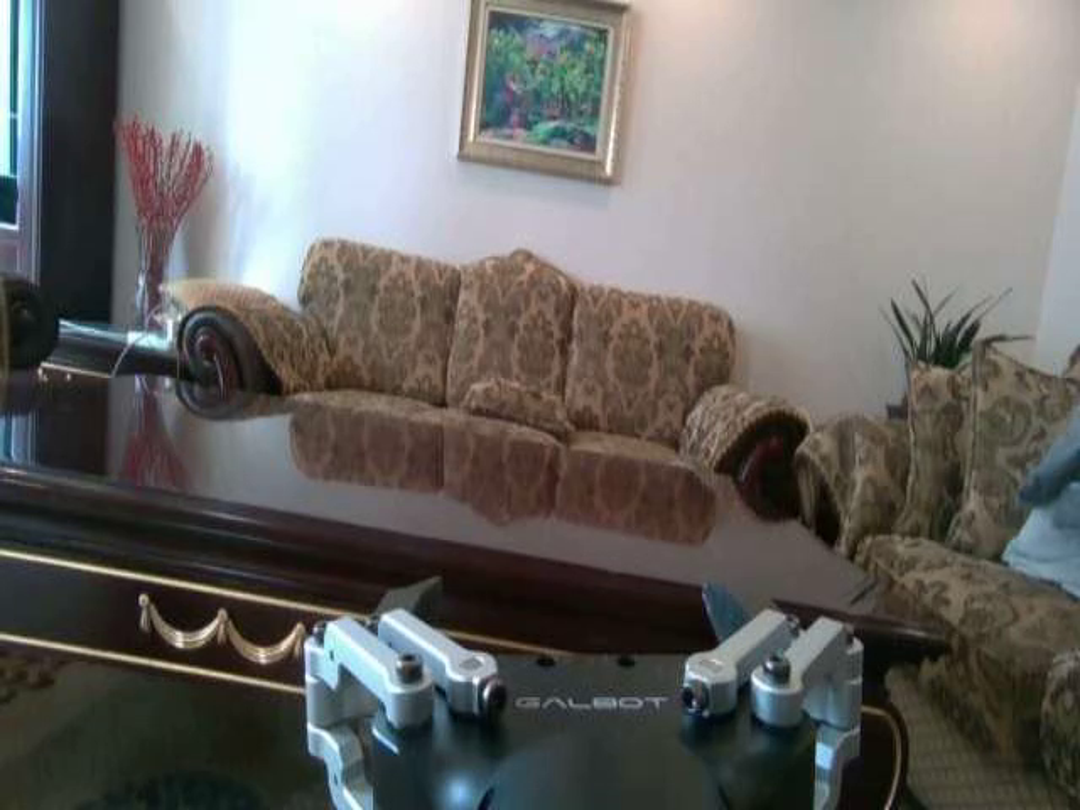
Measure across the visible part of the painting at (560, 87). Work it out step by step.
Actual span ≈ 79.3 cm
Opposite edges: (466, 79), (622, 93)
Span in pixels = √((622 - 466)² + (93 - 79)²) = 157 px
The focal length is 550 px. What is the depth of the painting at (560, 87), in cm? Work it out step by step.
Distance from the camera = focal length · actual span / span in pixels = 550 · 79.3 / 157 = 277.8 cm
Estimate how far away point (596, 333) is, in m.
2.54
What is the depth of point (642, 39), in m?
2.76
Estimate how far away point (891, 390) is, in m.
2.81
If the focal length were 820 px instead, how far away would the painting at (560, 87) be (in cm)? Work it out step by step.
Distance from the camera = focal length · actual span / span in pixels = 820 · 79.3 / 157 = 414.2 cm
